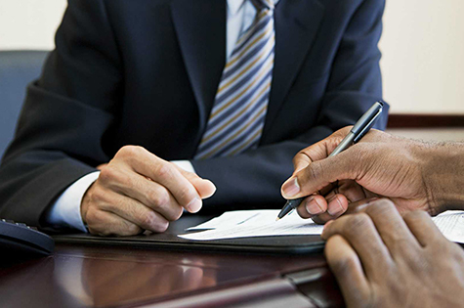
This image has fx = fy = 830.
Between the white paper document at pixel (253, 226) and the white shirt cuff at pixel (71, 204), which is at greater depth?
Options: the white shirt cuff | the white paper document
the white shirt cuff
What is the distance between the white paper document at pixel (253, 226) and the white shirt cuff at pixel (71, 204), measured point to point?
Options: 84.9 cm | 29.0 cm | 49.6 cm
29.0 cm
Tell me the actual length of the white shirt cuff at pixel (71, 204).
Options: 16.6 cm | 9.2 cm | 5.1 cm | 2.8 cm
9.2 cm
